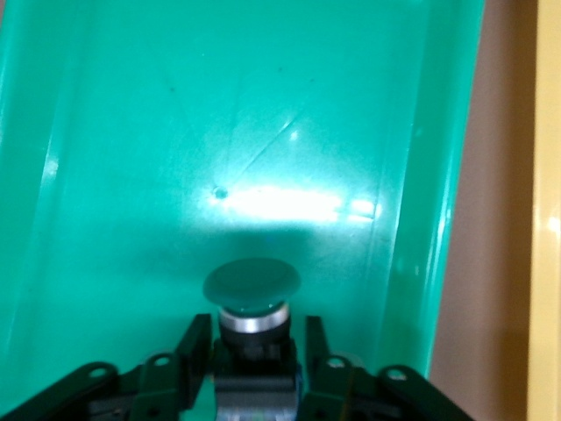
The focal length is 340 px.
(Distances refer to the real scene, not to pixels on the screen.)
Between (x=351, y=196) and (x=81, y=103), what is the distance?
0.558 ft

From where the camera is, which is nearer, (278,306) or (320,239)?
(278,306)

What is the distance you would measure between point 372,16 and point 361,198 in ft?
0.370

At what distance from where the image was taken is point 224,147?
0.202m

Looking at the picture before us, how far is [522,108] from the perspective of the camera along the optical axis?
0.655 feet

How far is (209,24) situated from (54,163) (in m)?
0.125

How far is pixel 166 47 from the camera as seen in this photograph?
20.4 cm

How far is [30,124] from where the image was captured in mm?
188

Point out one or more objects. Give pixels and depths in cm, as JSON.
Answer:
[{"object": "green-capped button", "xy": [252, 286], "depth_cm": 13.3}, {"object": "tray floor", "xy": [218, 132], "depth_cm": 20.2}]

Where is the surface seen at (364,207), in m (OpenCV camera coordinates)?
(0.048, -0.003, 0.201)

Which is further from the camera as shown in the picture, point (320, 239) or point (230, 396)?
point (320, 239)

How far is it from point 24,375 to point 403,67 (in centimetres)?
28.8

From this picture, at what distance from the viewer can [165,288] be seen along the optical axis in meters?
0.198

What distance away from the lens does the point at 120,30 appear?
0.668 ft

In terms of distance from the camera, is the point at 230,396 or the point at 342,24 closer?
the point at 230,396

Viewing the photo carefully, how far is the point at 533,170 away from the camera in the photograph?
6.95 inches

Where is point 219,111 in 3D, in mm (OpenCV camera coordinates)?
(-38, -60, 203)

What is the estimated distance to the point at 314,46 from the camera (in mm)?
205
